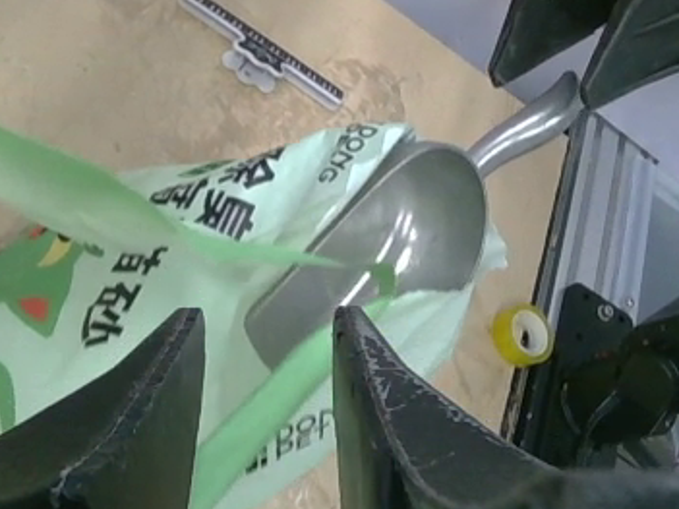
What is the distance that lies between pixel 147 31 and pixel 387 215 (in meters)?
0.332

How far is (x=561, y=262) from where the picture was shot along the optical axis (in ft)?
2.162

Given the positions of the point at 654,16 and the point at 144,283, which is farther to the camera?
the point at 654,16

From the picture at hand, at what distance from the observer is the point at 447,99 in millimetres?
668

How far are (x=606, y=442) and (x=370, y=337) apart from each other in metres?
0.501

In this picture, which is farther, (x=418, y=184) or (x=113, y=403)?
(x=418, y=184)

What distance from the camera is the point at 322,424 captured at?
0.259 m

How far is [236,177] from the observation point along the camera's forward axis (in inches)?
11.49

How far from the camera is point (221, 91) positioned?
1.808ft

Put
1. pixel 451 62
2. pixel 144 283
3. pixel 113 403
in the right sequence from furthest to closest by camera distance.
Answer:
pixel 451 62, pixel 144 283, pixel 113 403

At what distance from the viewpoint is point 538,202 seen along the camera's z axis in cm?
68.1

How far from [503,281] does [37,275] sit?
0.408m

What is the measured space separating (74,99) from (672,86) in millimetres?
537

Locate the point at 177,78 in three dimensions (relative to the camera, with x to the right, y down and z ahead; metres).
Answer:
(-0.118, -0.128, 0.535)

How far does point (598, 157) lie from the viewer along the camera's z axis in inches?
28.91

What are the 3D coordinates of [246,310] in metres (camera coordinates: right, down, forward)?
(-0.032, 0.019, 0.256)

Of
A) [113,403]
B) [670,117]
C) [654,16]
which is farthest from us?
[670,117]

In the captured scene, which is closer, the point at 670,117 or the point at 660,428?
the point at 660,428

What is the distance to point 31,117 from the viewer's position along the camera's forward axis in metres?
0.472

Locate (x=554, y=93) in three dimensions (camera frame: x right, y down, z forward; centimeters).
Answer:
(10.0, -7.5, 35.2)

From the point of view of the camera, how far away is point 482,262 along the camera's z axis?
1.034ft

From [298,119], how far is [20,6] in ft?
0.704

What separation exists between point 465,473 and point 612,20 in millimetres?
295
